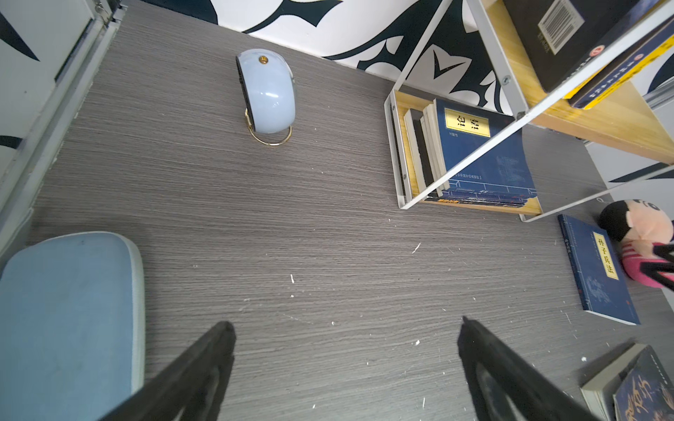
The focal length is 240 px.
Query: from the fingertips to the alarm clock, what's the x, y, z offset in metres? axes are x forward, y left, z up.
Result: [0.158, 0.085, 0.179]
